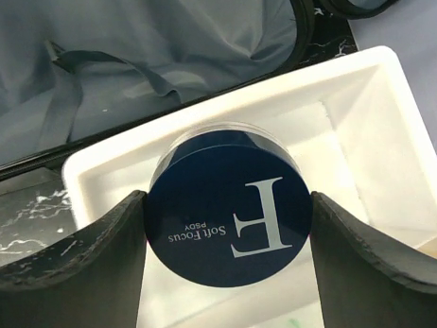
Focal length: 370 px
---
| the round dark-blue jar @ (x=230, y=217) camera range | 13.7 centimeters. |
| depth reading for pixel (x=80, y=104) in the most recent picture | 33.8 centimeters. |
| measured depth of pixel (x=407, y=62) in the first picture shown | 42.0 centimeters. |
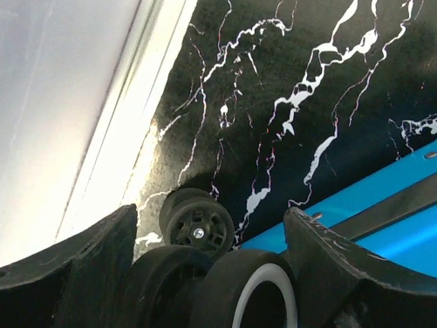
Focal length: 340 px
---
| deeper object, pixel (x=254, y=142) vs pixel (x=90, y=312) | Pixel (x=254, y=142). |
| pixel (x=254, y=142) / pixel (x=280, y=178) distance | 4.0 centimeters. |
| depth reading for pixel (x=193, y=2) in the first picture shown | 42.0 centimeters. |
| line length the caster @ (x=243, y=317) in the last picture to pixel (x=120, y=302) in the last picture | 4.1 centimeters. |
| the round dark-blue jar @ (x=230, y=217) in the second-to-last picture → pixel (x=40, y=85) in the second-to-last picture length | 29.1 centimeters. |
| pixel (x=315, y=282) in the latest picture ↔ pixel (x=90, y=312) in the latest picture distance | 6.5 centimeters. |
